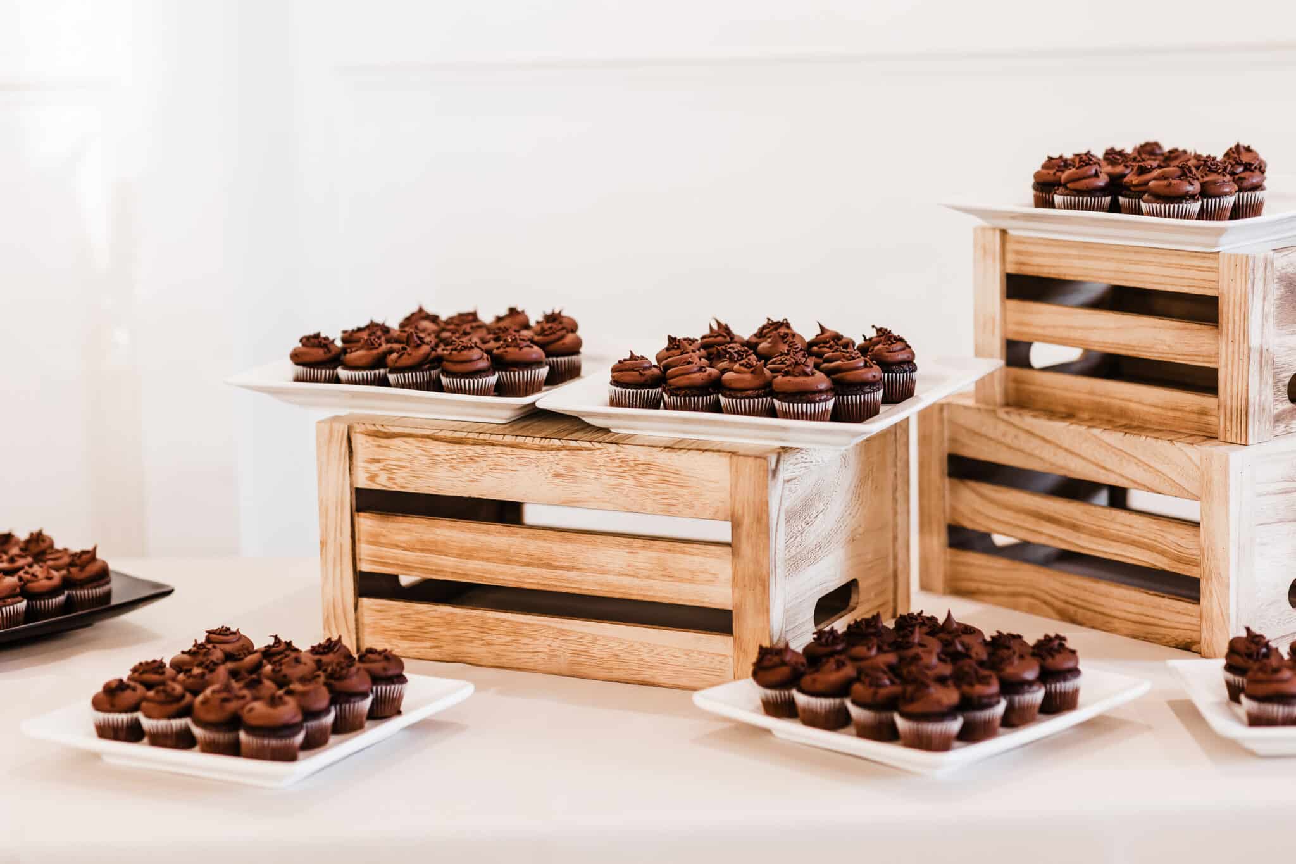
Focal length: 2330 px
3D distance between the wooden crate seen at (x=587, y=574) and the white ceramic plate seen at (x=765, y=428) = 0.7 ft
point (x=1026, y=221) depth from viewpoint = 7.5 ft
viewer distance to the white ceramic plate seen at (x=765, y=428) = 6.7 ft
the plate of cupcakes on crate seen at (x=767, y=387) ↔ the wooden slat seen at (x=546, y=470) distance = 0.7 ft
the plate of cupcakes on crate seen at (x=767, y=387) distance from lens = 6.7 ft
the wooden crate seen at (x=587, y=574) camera distance = 7.0 ft
